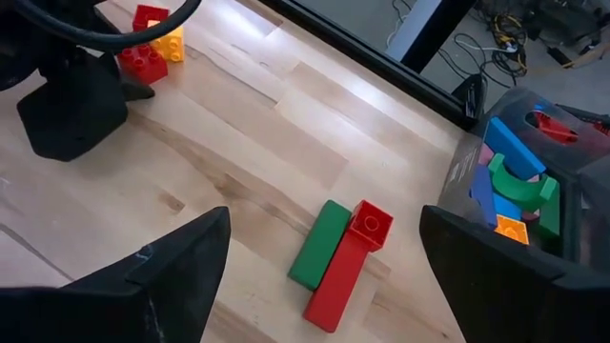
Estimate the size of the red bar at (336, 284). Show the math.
Actual size ≈ 7.6 cm
Opposite edges: (318, 325), (358, 237)
Apparent size = √((358 - 318)² + (325 - 237)²) = 97 px
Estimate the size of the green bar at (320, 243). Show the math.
Actual size ≈ 7.5 cm
Opposite edges: (301, 283), (340, 205)
Apparent size = √((340 - 301)² + (283 - 205)²) = 87 px
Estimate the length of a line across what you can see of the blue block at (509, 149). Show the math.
Actual size ≈ 6.7 cm
Opposite edges: (488, 127), (534, 175)
Apparent size = √((534 - 488)² + (175 - 127)²) = 66 px
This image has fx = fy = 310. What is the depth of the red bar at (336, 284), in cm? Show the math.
Depth = focal length · actual size / apparent size = 310 · 7.6 / 97 = 24.3 cm
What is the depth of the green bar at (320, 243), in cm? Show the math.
Depth = focal length · actual size / apparent size = 310 · 7.5 / 87 = 26.7 cm
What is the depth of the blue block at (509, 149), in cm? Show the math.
Depth = focal length · actual size / apparent size = 310 · 6.7 / 66 = 31.5 cm
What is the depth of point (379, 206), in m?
0.303
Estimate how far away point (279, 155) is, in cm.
30.3
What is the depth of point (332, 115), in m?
0.344
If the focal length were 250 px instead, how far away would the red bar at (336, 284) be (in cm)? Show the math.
Depth = focal length · actual size / apparent size = 250 · 7.6 / 97 = 19.6 cm
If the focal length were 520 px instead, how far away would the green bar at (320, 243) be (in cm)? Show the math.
Depth = focal length · actual size / apparent size = 520 · 7.5 / 87 = 44.8 cm
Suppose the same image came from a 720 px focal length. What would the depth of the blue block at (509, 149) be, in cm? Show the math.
Depth = focal length · actual size / apparent size = 720 · 6.7 / 66 = 73.1 cm
